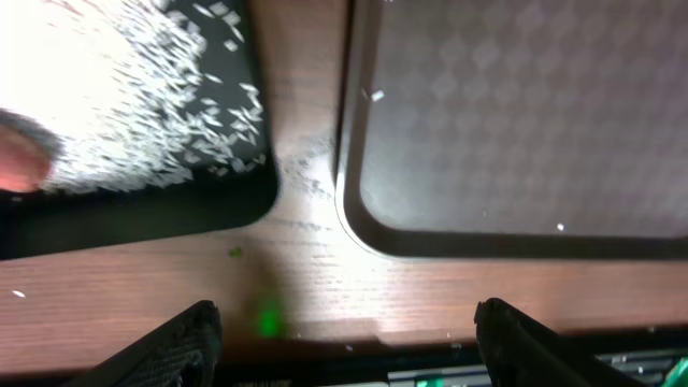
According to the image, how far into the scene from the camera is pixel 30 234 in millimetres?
178

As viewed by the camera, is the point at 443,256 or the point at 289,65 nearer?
the point at 289,65

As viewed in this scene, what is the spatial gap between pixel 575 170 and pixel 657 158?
0.054 meters

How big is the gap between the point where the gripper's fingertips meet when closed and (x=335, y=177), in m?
0.120

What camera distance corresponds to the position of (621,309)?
0.969ft

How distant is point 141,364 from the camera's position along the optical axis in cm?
6.1

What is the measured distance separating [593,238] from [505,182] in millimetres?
91

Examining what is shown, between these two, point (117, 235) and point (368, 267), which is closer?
point (117, 235)

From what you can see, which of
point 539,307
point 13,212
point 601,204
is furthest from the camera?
point 539,307

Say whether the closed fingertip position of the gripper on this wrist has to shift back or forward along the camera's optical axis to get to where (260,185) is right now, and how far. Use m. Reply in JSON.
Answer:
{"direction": "forward", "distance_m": 0.096}

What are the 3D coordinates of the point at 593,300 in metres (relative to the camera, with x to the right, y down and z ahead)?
(0.205, 0.088, 0.286)

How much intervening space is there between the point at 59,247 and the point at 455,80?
0.702ft

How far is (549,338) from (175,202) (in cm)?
18.2

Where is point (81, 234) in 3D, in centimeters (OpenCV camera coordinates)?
(-13.3, 2.1, 17.4)

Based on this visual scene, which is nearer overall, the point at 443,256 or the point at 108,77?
the point at 108,77

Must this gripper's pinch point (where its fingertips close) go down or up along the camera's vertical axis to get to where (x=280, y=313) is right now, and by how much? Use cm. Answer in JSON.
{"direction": "down", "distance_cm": 5.5}

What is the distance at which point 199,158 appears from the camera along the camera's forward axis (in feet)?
0.621

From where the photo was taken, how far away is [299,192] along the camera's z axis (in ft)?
0.688

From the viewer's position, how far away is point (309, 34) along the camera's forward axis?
167 mm

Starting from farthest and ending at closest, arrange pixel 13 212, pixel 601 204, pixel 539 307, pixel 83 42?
pixel 539 307, pixel 601 204, pixel 13 212, pixel 83 42

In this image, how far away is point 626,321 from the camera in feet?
1.000

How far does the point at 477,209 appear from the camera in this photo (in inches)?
8.88

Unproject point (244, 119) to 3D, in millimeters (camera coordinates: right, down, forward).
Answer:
(-53, -39, 181)

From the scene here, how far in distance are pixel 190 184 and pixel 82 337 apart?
6.31 inches

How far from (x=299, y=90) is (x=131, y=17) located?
8.0 centimetres

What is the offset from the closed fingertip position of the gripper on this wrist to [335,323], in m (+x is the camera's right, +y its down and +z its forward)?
(-0.007, 0.066, 0.174)

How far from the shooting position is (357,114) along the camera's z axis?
18.6 centimetres
